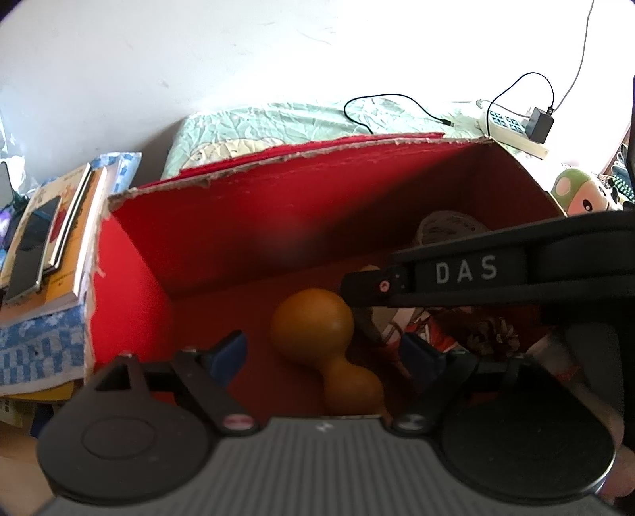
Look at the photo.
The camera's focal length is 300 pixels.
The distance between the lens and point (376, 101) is 51.2 cm.
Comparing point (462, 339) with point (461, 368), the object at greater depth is point (462, 339).
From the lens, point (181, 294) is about 22.5 cm away.
